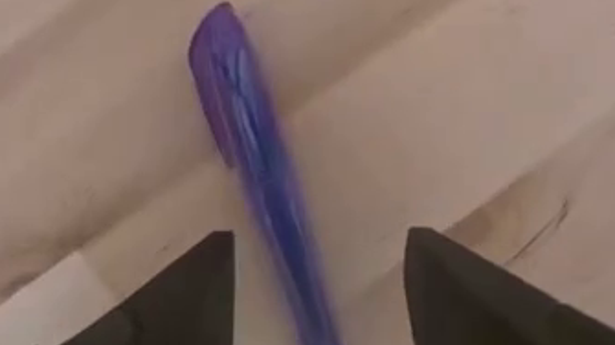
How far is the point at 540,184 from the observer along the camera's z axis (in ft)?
0.478

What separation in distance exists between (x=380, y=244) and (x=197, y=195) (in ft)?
0.147

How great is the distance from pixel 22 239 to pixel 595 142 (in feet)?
0.452

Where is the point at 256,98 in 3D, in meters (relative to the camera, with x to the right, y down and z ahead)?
(-0.012, -0.016, 0.130)

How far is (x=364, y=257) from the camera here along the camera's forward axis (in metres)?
0.143

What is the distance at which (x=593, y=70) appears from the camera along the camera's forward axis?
0.475ft

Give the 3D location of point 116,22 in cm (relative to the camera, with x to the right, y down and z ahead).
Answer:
(-4.4, -3.5, 13.4)

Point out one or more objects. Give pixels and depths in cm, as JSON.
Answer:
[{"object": "slim purple marker", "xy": [272, 193], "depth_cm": 13.1}]

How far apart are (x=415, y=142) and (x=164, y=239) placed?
0.063 meters

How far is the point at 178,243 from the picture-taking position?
13.9 centimetres

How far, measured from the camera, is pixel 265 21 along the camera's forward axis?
0.137 m

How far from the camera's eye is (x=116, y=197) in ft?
0.449

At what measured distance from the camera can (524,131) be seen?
0.473 feet

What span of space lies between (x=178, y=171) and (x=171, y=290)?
6.3 cm

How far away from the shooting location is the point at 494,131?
5.66 inches
